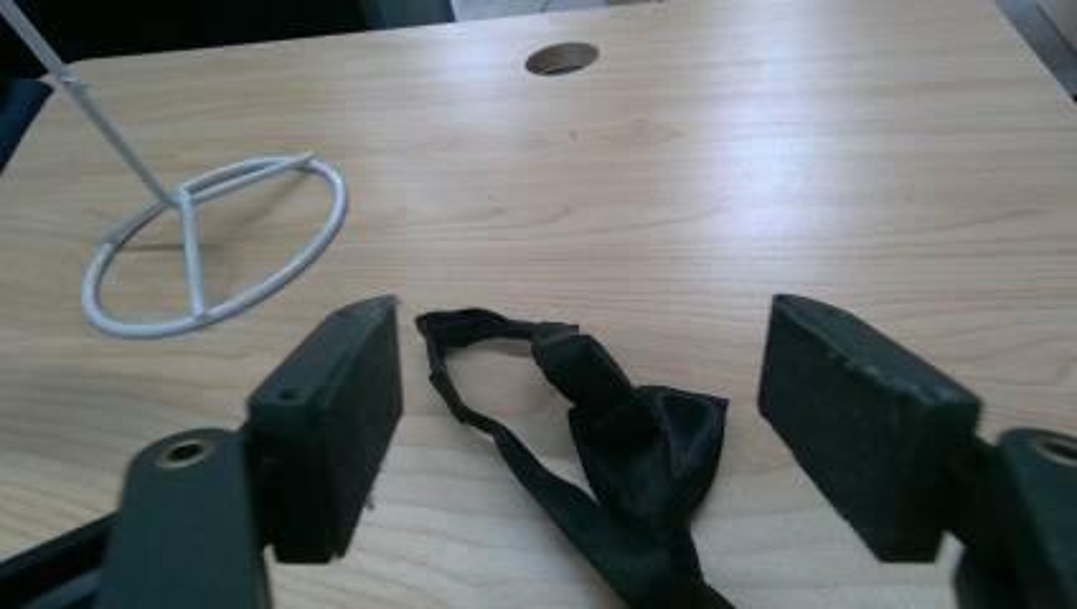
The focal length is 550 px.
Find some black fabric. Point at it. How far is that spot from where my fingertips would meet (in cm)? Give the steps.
Where the fingertips would meet: at (581, 336), depth ≈ 11.2 cm
Black fabric: at (648, 430), depth ≈ 15.2 cm
Ahead = object depth − fingertip depth = 15.2 − 11.2 = 4.0 cm
Right of the fingertips ≈ 2.2 cm
Down from the fingertips ≈ 2.8 cm
Distance = √(ahead² + right² + down²) = √(4.0² + 2.2² + 2.8²) = 5.4 cm
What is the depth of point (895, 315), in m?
0.184
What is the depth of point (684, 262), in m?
0.217
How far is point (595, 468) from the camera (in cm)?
15.6
